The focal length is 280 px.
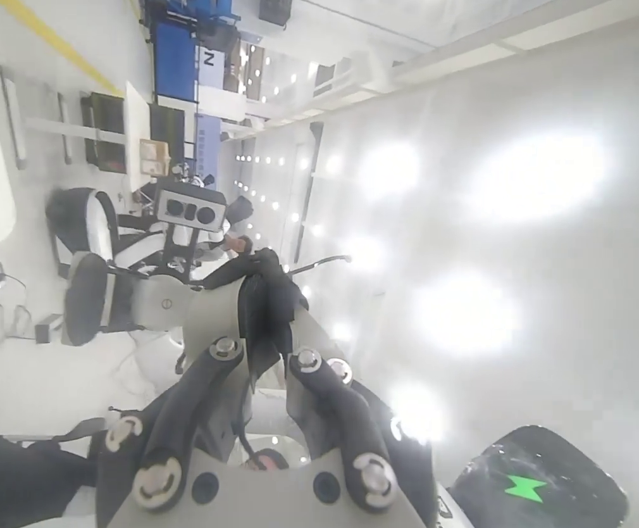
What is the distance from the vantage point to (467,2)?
523.7 cm

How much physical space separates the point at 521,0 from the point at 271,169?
4.954 m

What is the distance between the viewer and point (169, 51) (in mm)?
4723

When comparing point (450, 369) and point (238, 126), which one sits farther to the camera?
point (238, 126)

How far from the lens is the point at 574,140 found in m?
4.305

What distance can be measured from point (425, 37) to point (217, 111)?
408.2cm

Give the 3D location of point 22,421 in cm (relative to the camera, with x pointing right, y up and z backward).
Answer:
(-177.1, -93.8, -133.4)

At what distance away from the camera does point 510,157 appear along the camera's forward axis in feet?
15.638

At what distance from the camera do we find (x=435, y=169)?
5.335 metres

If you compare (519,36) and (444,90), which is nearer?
(519,36)

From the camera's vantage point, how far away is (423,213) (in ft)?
17.295

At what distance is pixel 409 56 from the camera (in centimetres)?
600.0

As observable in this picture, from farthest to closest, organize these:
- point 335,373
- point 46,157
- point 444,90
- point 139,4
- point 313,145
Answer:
point 313,145, point 444,90, point 139,4, point 46,157, point 335,373

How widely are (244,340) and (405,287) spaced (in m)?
5.269

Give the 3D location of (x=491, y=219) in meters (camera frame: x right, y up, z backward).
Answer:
(2.488, 0.619, -4.819)

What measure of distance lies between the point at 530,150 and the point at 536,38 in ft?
4.469

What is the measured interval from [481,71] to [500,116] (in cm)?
87.3

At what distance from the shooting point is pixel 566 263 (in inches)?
166.54

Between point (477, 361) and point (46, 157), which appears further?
point (477, 361)

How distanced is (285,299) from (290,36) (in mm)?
6473

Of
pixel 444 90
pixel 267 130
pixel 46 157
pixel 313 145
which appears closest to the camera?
pixel 46 157

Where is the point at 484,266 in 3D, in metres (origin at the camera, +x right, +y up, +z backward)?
(2.410, -0.082, -4.780)

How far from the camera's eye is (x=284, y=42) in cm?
527.1
